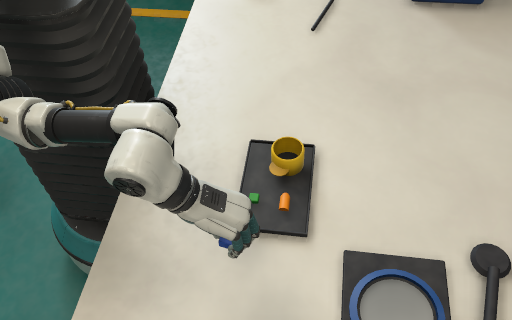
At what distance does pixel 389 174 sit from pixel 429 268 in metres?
0.22

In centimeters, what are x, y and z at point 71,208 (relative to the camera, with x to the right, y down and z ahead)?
(-59.7, 15.7, 156.2)

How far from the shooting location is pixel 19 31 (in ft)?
3.27

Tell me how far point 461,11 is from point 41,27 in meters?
1.07

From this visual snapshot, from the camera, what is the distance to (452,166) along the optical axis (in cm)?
100.6

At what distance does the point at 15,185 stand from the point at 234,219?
1637 millimetres

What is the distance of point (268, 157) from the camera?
3.380ft

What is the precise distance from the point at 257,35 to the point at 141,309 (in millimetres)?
786

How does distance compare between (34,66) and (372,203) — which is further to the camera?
(34,66)

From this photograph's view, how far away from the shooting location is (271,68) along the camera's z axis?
1222 millimetres

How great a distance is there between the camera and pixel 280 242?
2.991 feet

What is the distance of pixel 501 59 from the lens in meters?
1.21

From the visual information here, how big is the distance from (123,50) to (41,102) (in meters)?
0.50

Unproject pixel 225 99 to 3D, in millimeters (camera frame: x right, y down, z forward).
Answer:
(-73, -145, 1159)

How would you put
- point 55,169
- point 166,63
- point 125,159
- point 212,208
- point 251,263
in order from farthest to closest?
point 166,63
point 55,169
point 251,263
point 212,208
point 125,159

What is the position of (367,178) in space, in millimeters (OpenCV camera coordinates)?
(230, 38, 996)

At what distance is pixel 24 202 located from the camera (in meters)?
1.95

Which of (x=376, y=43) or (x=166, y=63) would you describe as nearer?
(x=376, y=43)

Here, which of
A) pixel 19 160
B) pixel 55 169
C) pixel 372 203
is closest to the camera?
pixel 372 203

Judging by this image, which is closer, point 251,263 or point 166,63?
point 251,263

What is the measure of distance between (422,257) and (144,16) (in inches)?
89.67

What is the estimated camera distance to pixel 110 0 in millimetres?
1090

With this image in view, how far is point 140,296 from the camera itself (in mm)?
856
